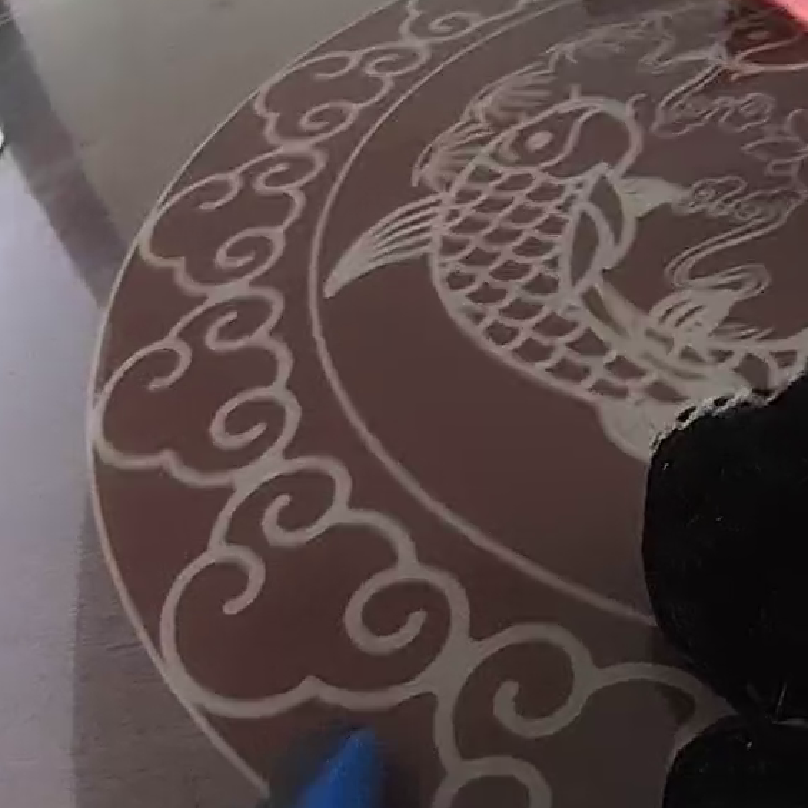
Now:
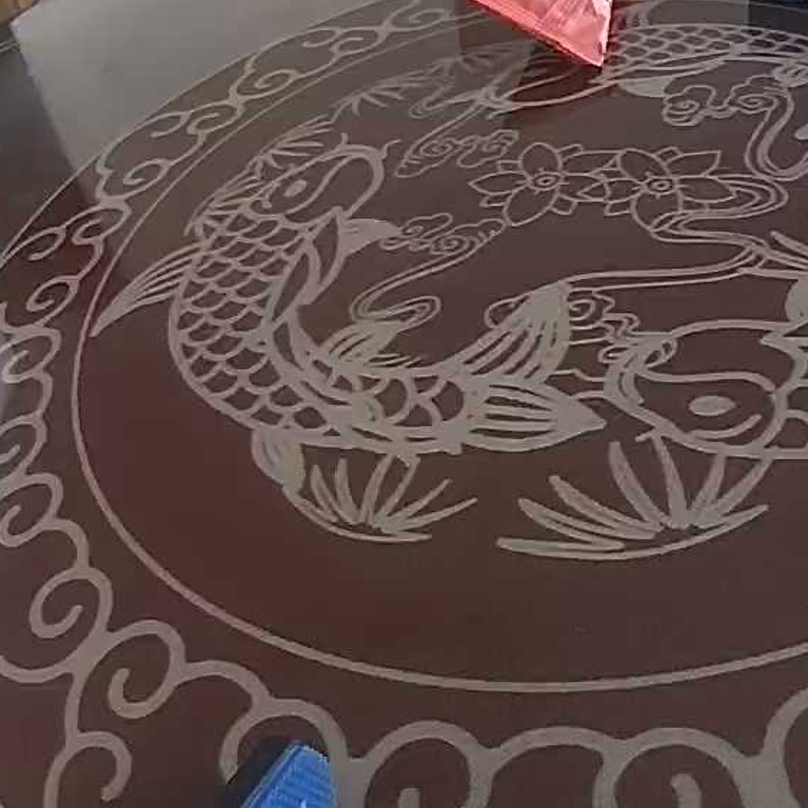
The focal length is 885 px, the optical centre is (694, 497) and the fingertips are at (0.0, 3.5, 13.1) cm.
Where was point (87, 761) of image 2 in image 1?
[488, 791]
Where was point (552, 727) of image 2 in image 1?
out of view
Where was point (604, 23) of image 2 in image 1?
out of view
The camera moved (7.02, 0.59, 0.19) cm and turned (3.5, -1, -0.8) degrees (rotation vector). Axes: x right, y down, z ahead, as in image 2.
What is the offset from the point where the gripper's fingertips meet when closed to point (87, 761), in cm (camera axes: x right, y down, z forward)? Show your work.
Match in image 1: (488, 791)
Lens distortion: too large to triangulate
Estimated depth ≈ 11.4 cm
Right of the camera ≈ -9.8 cm
Down from the camera ≈ 4.3 cm
Offset = (right, down, depth) − fingertips = (-9.8, 4.3, 11.4) − (0.0, 3.5, 13.1) = (-9.8, 0.8, -1.7) cm
Between the fingers? no
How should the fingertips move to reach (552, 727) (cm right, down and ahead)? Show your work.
Match in image 1: out of view, so can't triangulate
Estimated depth ≈ 12.1 cm
Right of the camera ≈ -2.0 cm
Down from the camera ≈ 3.3 cm
Offset = (right, down, depth) − fingertips = (-2.0, 3.3, 12.1) − (0.0, 3.5, 13.1) = (-2.0, -0.2, -1.0) cm
Between the fingers? yes
